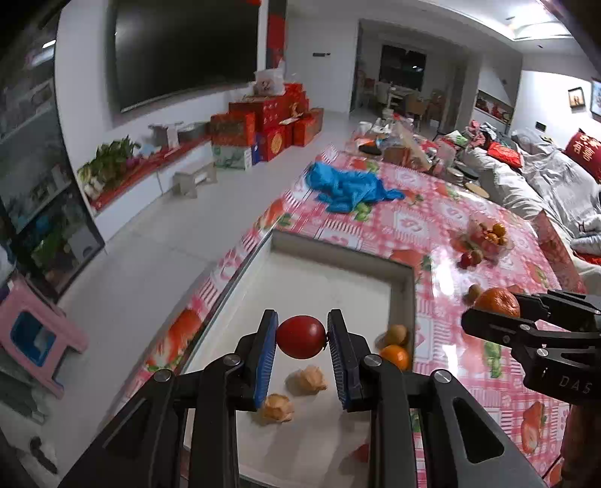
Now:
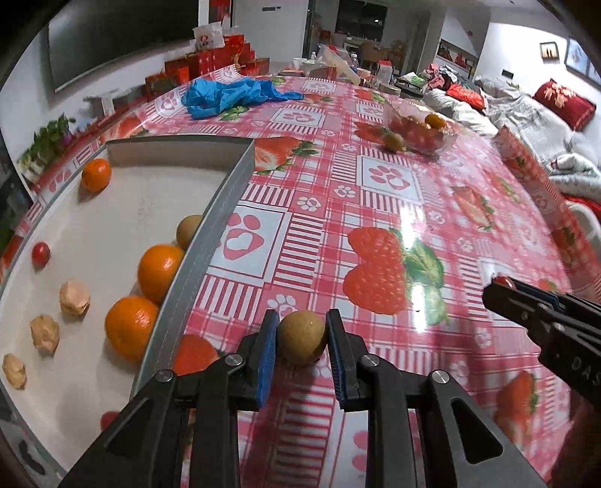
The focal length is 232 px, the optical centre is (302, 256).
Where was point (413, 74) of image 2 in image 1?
[457, 133]
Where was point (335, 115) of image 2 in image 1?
[432, 221]
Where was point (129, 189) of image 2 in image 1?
[314, 285]
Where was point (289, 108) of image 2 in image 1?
[399, 211]
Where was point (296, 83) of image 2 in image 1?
[389, 173]
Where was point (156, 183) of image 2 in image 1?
[340, 285]
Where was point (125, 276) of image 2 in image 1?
hidden
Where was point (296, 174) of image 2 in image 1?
[428, 288]
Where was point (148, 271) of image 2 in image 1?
[395, 363]
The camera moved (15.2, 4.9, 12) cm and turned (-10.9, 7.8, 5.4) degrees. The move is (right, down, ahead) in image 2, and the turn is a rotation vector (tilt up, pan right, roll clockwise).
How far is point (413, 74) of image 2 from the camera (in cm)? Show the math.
In image 1: (457, 133)
Lens distortion: too large to triangulate
Estimated depth ≈ 166.1 cm
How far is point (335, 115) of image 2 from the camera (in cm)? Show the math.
In image 1: (432, 221)
Lens distortion: too large to triangulate
Estimated depth ≈ 32.6 cm
